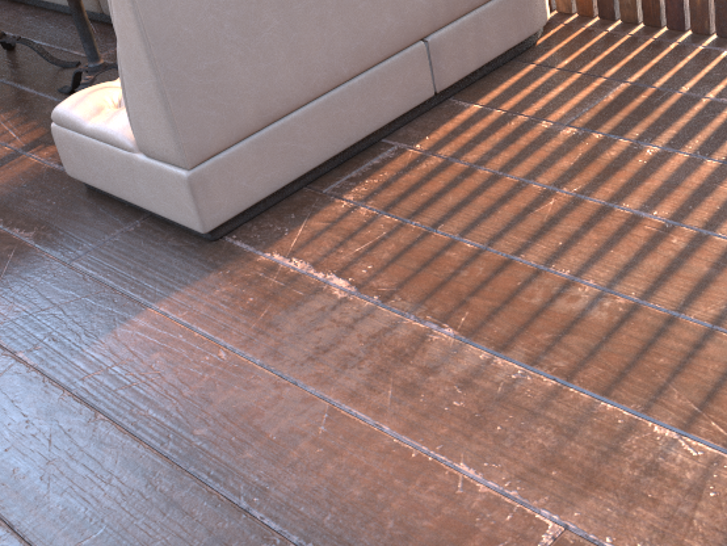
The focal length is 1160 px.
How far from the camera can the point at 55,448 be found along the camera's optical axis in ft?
8.71

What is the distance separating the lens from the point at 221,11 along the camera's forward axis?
3071mm

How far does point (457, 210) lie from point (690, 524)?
130 centimetres

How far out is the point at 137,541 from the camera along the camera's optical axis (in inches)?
92.4

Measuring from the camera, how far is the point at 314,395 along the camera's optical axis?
103 inches

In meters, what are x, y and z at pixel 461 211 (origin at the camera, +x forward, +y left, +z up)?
(3.16, -0.27, 0.17)

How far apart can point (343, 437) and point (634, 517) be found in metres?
0.65

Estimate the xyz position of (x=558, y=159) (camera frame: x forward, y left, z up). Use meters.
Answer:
(3.30, -0.56, 0.33)

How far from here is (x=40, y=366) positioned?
9.67ft

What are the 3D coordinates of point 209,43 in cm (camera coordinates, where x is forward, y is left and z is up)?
(307, 41, 61)

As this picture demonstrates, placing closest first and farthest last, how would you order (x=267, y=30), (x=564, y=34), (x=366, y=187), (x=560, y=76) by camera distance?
1. (x=267, y=30)
2. (x=366, y=187)
3. (x=560, y=76)
4. (x=564, y=34)

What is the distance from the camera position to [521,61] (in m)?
3.94

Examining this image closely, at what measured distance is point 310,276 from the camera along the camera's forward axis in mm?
3056

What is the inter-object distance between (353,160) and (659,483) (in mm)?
1667

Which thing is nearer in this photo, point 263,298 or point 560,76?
point 263,298

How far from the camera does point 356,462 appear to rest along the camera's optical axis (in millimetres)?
2405

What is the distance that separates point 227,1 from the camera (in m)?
3.08

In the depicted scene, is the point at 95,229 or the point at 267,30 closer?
the point at 267,30

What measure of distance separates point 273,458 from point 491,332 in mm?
581

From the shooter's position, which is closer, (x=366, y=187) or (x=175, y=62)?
(x=175, y=62)

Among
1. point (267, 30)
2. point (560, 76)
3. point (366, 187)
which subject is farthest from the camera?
point (560, 76)

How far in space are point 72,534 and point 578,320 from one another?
1.18m

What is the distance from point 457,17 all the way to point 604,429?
178 cm
